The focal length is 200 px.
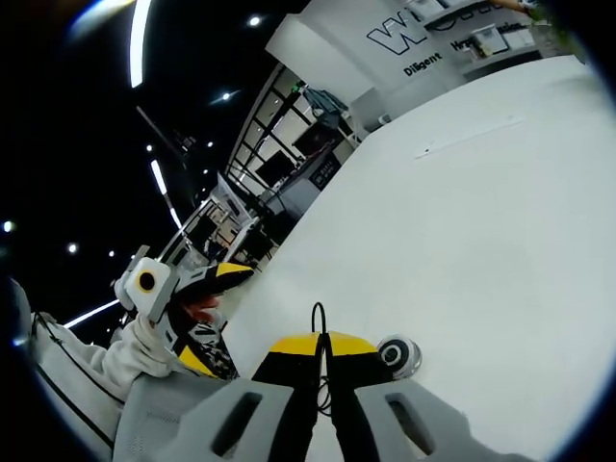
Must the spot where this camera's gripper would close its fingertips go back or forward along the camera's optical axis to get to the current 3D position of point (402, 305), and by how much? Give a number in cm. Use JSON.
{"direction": "forward", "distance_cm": 7.1}

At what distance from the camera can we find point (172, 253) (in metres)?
4.648

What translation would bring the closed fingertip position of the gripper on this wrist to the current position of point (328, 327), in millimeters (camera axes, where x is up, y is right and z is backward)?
(-59, 10, -128)

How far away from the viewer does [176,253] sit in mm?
4672

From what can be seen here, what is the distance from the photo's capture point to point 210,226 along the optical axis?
3296mm

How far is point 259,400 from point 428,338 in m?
0.158

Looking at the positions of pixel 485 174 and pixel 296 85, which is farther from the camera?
pixel 296 85

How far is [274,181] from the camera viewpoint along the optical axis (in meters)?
2.699

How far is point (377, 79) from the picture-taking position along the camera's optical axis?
5.492 ft

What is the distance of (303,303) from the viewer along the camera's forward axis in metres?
0.341

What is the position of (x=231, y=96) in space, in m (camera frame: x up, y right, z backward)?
(2.490, -1.538, -2.756)

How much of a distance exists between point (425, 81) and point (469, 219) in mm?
1093

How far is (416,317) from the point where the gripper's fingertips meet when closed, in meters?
0.105

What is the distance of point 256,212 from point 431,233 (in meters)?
0.702

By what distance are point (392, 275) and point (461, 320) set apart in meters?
0.114

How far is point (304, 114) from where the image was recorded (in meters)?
3.172

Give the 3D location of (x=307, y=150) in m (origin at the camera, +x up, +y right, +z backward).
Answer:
(1.322, -0.162, -2.934)

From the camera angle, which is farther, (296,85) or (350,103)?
(296,85)

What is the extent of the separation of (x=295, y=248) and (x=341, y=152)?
203.2 centimetres

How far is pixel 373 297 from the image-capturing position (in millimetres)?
236

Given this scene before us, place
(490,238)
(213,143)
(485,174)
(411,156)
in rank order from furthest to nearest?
(213,143) > (411,156) > (485,174) > (490,238)

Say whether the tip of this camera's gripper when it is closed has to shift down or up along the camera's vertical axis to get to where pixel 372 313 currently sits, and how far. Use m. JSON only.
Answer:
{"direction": "down", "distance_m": 0.027}

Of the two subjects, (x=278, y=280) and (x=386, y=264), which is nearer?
(x=386, y=264)

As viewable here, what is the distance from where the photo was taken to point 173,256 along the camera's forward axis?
15.201 feet

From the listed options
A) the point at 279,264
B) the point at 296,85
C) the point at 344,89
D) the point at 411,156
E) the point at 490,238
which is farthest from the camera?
the point at 296,85

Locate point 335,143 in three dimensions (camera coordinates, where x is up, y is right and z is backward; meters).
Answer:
(1.100, 0.205, -2.236)

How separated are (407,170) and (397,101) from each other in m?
0.917
